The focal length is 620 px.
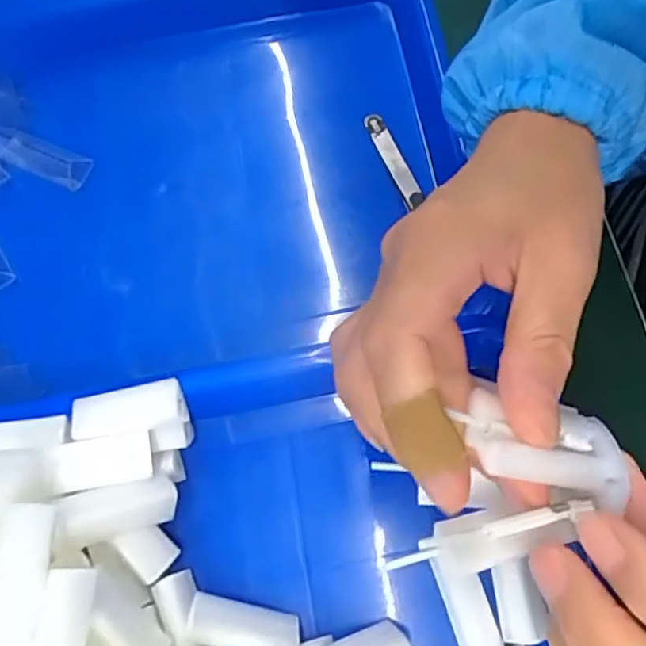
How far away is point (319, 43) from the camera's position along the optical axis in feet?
1.248

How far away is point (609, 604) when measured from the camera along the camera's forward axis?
0.163m

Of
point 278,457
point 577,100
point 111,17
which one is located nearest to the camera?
point 577,100

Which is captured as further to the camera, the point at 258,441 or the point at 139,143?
the point at 139,143

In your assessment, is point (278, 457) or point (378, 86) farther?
point (378, 86)

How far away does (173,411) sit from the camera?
0.276 m

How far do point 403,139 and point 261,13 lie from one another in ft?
0.407

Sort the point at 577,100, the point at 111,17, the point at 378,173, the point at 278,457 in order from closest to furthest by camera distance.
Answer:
the point at 577,100
the point at 278,457
the point at 378,173
the point at 111,17

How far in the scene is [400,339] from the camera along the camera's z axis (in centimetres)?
16.6

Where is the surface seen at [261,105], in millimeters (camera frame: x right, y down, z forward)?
(-34, -128, 363)

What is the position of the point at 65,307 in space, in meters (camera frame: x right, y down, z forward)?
(-0.129, -0.009, 0.329)

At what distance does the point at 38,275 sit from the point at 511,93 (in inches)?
10.04

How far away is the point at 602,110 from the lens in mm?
216

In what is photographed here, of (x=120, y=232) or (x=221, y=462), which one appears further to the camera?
(x=120, y=232)

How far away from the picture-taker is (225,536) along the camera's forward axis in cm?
29.3

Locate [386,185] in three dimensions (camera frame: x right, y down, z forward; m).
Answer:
(0.036, -0.075, 0.333)

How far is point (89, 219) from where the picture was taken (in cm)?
34.9

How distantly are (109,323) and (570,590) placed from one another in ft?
0.804

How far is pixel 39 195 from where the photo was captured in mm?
357

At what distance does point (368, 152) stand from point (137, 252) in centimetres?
13.7

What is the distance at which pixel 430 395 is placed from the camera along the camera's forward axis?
0.535 ft

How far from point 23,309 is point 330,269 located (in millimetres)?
158

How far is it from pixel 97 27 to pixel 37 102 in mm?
56
